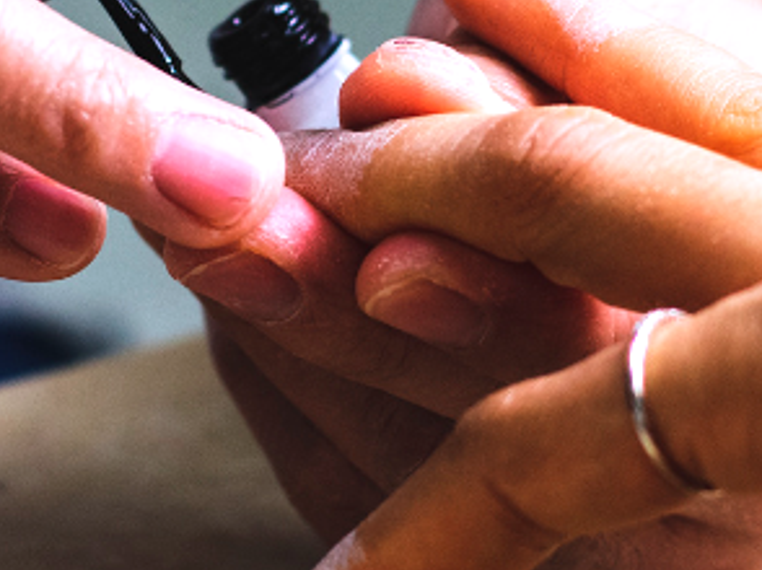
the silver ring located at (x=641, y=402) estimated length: 1.7 cm
